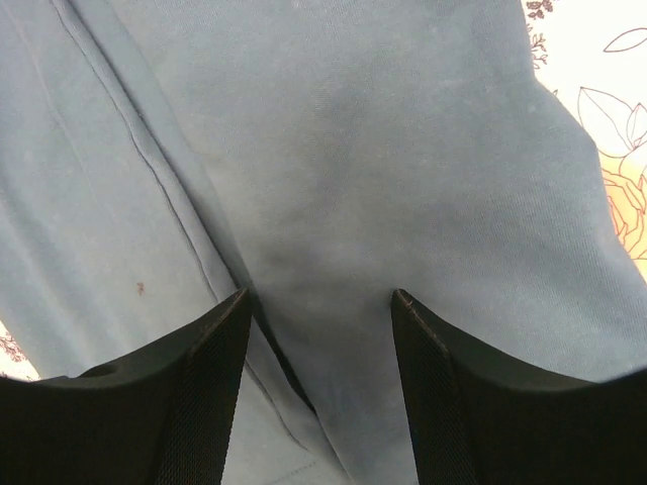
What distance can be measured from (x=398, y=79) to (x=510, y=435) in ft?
0.361

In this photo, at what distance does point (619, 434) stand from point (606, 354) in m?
0.116

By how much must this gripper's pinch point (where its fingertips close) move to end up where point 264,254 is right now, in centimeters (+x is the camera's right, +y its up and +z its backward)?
(-2.2, 1.6, -0.4)

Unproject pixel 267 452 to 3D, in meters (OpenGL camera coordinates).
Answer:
(-0.025, -0.093, -0.178)

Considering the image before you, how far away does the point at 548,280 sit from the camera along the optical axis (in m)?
0.132

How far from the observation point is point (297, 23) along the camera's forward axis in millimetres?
133

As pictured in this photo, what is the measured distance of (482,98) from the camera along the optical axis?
4.93 inches

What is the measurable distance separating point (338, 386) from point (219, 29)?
143mm

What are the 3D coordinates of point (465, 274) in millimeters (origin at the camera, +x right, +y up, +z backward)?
(50, -10, -139)

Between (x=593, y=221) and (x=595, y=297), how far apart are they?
2.5cm

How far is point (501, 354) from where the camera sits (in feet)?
0.285

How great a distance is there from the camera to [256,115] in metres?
0.143

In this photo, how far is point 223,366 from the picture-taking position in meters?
0.109

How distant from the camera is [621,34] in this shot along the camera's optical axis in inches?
4.58

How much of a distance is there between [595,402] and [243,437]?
16.6 cm

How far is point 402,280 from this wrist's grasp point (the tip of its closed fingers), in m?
0.031

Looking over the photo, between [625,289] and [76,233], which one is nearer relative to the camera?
[625,289]

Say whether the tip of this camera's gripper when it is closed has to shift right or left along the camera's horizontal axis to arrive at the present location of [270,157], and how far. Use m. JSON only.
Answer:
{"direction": "left", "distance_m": 0.018}

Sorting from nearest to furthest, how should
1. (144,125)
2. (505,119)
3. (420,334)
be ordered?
(420,334), (505,119), (144,125)

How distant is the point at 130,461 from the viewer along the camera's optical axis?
6.3cm

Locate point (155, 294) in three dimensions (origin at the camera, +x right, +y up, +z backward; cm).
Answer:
(-7.3, -2.1, -17.1)

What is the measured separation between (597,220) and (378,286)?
0.241ft

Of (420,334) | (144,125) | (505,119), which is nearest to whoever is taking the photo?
(420,334)

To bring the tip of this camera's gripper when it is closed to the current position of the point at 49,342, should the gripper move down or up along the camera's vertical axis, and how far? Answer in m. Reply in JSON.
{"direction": "down", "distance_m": 0.029}

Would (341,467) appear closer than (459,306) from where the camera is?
No

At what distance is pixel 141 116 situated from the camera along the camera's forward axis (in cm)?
15.9

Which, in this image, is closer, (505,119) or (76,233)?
(505,119)
